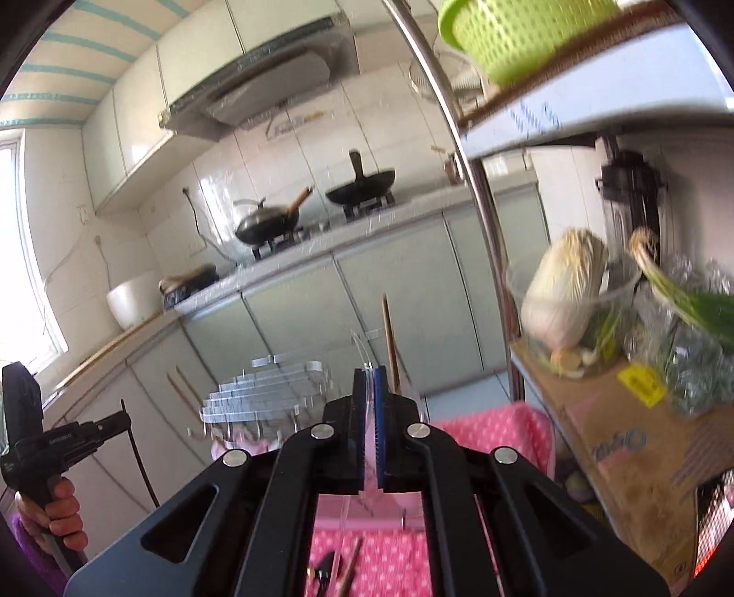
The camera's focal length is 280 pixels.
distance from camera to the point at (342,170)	53.1 inches
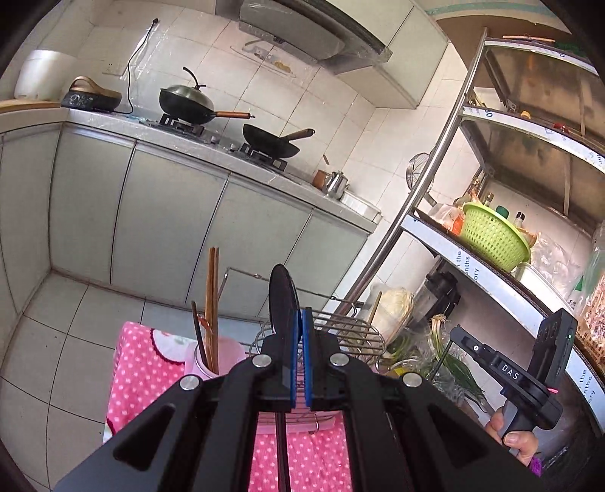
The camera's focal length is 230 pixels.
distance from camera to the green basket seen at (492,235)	13.9 inches
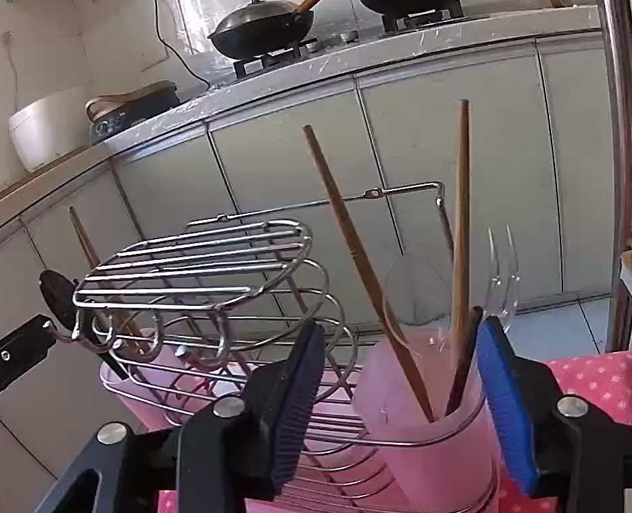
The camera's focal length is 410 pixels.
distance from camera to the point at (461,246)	6.4 inches
